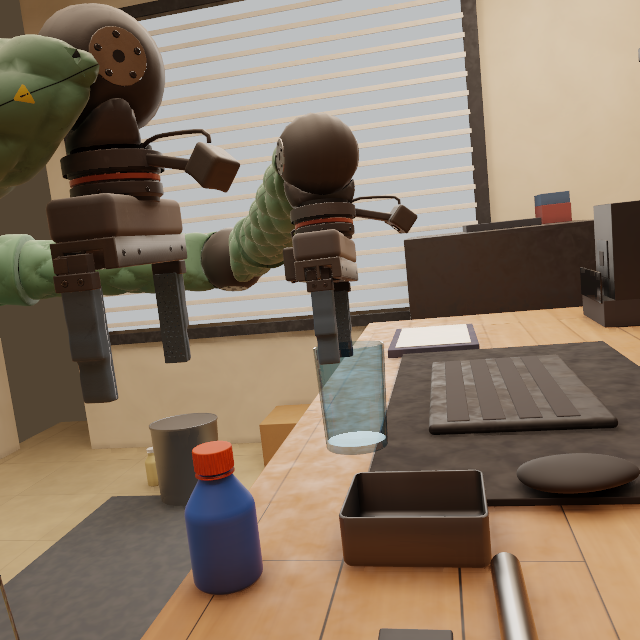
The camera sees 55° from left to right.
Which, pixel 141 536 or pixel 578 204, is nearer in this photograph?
pixel 141 536

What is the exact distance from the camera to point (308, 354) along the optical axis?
3285mm

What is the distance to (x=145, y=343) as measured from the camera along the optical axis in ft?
11.346

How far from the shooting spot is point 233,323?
3340 millimetres

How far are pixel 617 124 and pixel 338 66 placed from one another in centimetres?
134.5

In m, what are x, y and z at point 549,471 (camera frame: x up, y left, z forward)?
(-0.177, -0.268, 0.713)

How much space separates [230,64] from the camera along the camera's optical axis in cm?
309.8

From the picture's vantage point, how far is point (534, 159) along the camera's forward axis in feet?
9.596

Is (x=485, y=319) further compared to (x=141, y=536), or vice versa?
(x=141, y=536)

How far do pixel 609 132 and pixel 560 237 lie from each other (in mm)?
912

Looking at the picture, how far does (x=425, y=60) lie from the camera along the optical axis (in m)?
2.914

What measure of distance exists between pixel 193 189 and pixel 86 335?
9.785ft

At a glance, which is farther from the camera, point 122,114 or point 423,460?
point 423,460

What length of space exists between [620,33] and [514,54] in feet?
1.526

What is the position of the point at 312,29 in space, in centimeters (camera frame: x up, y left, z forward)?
(142.7, 3.7, 299.7)

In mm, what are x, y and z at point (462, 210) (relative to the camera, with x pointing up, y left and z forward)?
(537, -698, 2989)

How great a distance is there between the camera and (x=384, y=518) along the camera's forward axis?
0.611 metres

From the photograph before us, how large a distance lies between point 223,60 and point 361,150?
847 mm

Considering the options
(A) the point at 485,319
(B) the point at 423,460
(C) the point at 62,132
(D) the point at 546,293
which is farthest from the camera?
(D) the point at 546,293

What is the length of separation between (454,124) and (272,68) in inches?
37.36

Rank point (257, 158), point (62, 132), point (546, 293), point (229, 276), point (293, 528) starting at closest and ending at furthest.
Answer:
1. point (62, 132)
2. point (293, 528)
3. point (229, 276)
4. point (546, 293)
5. point (257, 158)

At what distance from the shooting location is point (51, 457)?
3.555 metres

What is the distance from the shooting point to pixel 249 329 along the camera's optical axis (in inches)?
129.33
